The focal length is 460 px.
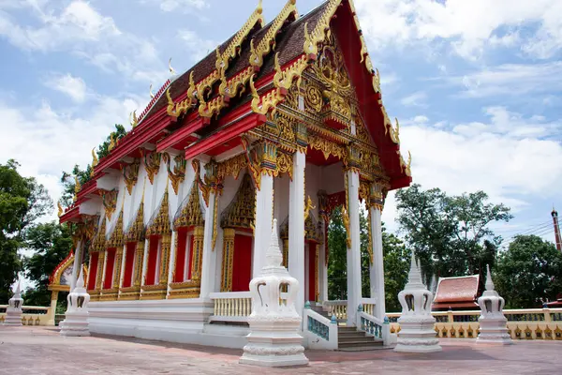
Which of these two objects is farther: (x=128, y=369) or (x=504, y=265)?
(x=504, y=265)

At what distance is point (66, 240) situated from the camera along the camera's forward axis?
24.4 metres

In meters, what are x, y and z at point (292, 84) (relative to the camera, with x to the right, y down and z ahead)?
(0.23, -2.00, 8.98)

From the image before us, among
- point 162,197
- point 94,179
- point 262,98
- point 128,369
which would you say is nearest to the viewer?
point 128,369

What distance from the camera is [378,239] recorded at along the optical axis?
10.2 metres

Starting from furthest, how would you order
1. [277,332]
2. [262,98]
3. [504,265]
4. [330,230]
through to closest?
1. [504,265]
2. [330,230]
3. [262,98]
4. [277,332]

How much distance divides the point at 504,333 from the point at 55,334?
400 inches

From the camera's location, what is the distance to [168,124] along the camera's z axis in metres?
10.3

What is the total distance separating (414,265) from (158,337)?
5326 mm

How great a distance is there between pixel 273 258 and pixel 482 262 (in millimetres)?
27283

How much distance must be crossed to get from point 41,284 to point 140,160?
1577 centimetres

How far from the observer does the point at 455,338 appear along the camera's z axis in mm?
11812

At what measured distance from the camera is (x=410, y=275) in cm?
830

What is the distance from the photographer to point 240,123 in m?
7.71

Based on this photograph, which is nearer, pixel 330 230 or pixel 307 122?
pixel 307 122

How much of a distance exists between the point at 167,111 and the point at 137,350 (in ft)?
17.5

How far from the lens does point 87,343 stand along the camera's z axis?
8016 mm

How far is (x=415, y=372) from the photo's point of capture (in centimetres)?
482

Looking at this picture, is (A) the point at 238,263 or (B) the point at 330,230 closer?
(A) the point at 238,263

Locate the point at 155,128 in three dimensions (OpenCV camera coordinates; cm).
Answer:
(-293, -137, 1080)

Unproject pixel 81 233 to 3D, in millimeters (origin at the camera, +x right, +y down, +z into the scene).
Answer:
(-6759, 1567, 15562)

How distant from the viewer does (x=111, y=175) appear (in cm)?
1377

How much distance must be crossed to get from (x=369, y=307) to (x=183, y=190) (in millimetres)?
4707
